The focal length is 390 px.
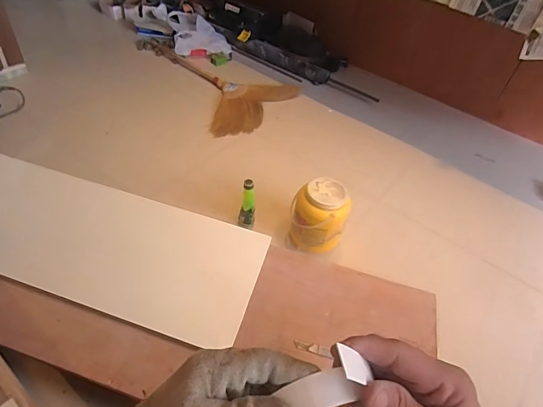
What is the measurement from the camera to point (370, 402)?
0.245 meters

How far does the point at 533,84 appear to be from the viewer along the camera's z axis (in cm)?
174.7

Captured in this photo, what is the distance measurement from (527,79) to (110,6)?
2.190 m

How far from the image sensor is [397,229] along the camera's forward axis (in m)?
1.389

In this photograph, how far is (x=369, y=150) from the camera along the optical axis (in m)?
1.679

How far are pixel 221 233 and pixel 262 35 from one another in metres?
1.564

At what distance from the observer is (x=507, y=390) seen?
1097 mm

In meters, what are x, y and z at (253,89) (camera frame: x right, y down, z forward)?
(-0.091, -0.564, 1.895)

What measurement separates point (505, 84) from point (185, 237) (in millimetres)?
1631

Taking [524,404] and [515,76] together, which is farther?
[515,76]

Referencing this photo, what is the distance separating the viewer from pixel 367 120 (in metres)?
1.939

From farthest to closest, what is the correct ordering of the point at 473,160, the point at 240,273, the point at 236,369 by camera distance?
the point at 473,160
the point at 240,273
the point at 236,369

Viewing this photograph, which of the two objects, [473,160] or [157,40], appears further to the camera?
[157,40]

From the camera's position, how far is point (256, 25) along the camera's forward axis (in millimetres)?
2103

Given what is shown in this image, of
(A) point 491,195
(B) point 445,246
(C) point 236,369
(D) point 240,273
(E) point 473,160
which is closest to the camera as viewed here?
(C) point 236,369

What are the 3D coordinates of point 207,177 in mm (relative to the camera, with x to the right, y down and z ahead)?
(-259, -104, 1524)

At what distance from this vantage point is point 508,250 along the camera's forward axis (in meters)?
1.449

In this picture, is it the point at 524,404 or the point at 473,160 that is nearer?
the point at 524,404

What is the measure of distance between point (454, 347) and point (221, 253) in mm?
754

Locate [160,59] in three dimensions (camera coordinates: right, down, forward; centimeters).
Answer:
(-58.2, -75.4, 197.7)

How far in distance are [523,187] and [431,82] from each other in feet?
2.404

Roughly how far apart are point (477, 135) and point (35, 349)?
5.894 feet

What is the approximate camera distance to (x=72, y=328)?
0.834 metres
